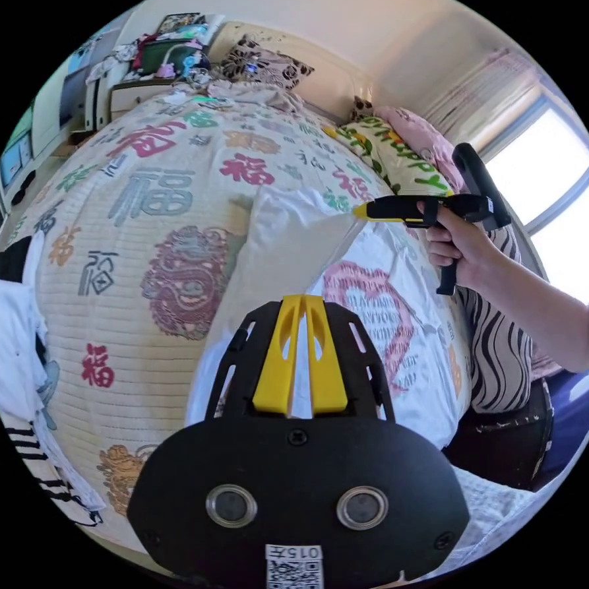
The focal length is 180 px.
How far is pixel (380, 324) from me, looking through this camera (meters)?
Pixel (380, 324) sits about 0.369 meters away.
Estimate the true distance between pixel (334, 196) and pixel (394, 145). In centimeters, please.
I get 95.7 centimeters.
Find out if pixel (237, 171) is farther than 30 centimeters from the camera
Yep
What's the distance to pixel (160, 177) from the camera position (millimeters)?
Approximately 284 millimeters.
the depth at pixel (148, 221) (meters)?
The depth is 0.242 meters.
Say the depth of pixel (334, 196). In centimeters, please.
It's about 50.3 centimeters away.
